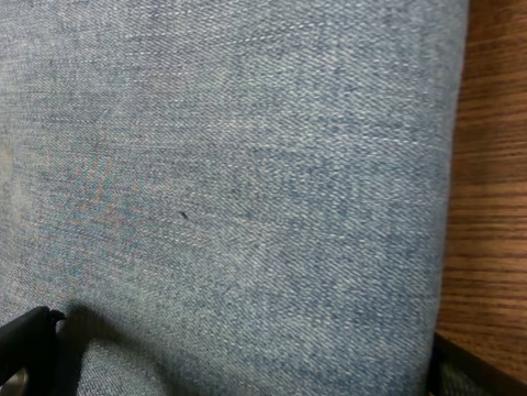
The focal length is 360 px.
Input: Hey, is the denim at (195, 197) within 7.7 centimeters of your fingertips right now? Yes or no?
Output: Yes.
